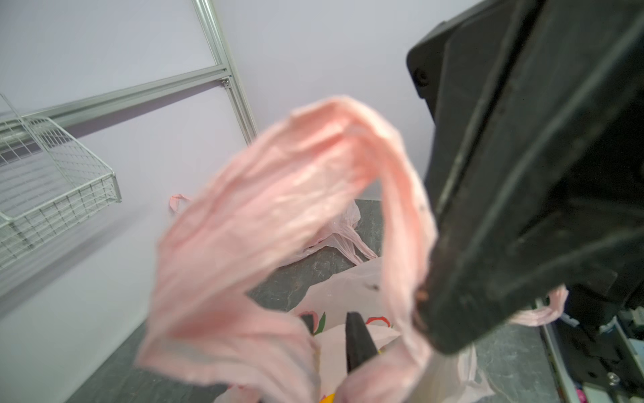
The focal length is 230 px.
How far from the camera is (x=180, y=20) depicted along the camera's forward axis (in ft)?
1.855

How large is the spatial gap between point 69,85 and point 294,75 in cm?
46.0

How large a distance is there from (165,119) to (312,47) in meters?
0.404

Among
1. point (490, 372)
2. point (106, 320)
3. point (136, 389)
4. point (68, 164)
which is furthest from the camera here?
point (106, 320)

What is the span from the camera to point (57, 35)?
1.254 feet

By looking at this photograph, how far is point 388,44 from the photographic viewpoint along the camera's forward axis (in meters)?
0.526

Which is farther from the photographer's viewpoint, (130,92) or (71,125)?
(130,92)

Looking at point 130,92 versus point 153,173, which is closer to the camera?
point 130,92

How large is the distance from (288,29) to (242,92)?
0.766 feet

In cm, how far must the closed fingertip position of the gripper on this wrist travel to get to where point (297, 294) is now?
39.5

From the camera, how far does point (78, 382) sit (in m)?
0.414

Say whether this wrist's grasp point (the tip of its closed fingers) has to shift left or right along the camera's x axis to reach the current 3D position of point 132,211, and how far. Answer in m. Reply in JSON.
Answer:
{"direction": "left", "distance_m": 0.422}

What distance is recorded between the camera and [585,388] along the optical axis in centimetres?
27.9

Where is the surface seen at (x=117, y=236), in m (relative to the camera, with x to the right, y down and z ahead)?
(-0.434, 0.074, 0.473)

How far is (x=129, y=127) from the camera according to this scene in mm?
484

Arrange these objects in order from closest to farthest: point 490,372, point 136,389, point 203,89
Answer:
1. point 490,372
2. point 136,389
3. point 203,89

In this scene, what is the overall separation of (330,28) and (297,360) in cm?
65.3

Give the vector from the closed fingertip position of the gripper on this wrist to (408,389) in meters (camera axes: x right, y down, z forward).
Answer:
(0.021, -0.006, -0.040)

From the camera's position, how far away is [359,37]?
21.30 inches

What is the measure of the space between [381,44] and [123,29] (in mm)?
553

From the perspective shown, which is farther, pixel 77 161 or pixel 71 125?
pixel 77 161

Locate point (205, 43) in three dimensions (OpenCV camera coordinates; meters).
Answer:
(-0.333, -0.404, 0.627)

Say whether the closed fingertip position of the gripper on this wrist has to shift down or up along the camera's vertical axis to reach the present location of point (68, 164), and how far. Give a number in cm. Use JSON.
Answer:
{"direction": "up", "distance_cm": 10.9}

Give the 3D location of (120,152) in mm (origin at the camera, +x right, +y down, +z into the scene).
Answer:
(-428, -91, 473)

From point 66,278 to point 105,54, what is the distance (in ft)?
1.312

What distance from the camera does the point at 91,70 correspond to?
421 mm

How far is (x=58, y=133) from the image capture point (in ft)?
1.256
